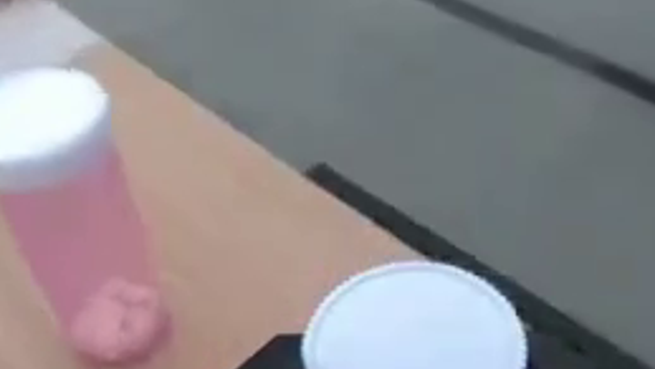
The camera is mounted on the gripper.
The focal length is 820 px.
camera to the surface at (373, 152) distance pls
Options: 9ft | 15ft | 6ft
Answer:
6ft
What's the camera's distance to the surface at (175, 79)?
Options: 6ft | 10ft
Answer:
6ft
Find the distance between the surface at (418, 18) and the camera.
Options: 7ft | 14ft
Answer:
7ft
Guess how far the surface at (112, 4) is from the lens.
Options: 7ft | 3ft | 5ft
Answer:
7ft
